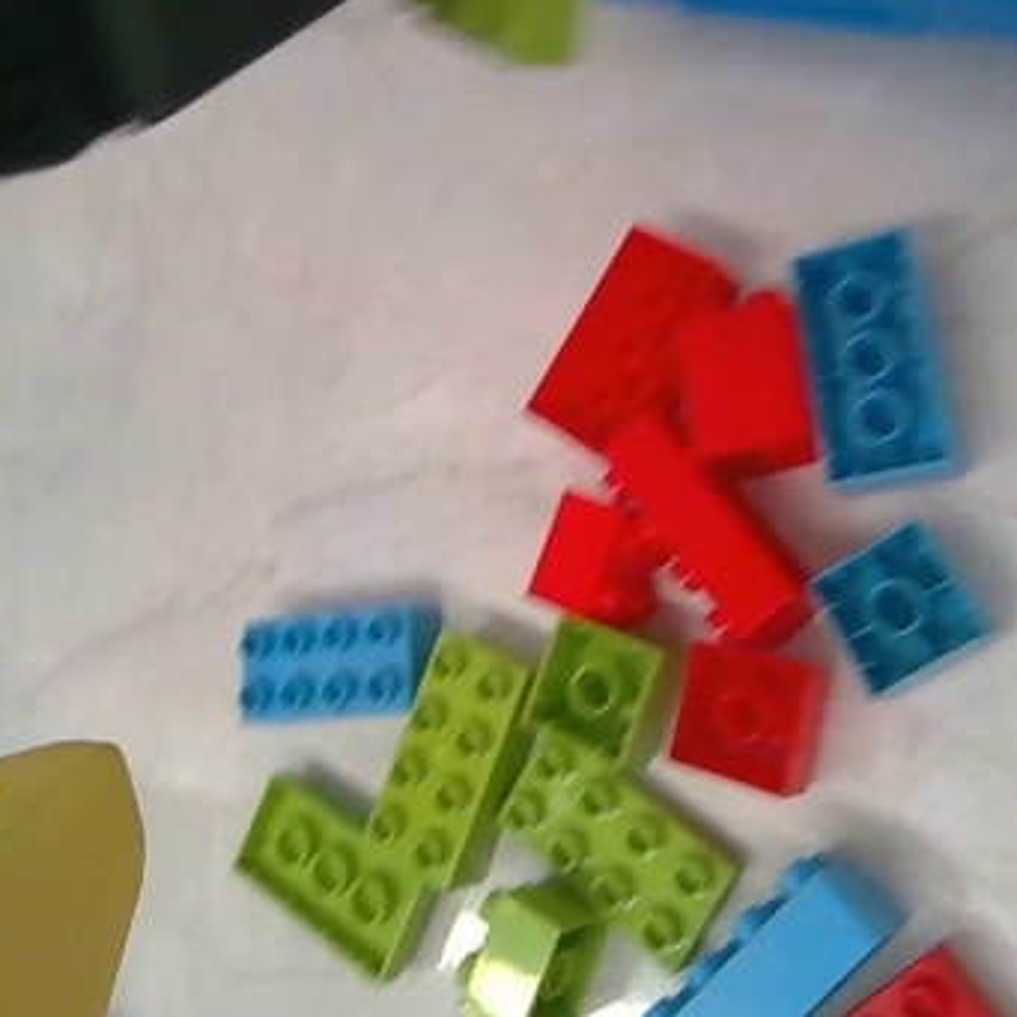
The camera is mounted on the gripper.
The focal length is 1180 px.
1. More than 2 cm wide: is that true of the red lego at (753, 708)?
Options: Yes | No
Yes
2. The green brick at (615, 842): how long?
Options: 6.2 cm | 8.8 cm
6.2 cm
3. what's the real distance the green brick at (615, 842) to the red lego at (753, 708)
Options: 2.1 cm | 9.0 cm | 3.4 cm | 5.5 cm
5.5 cm
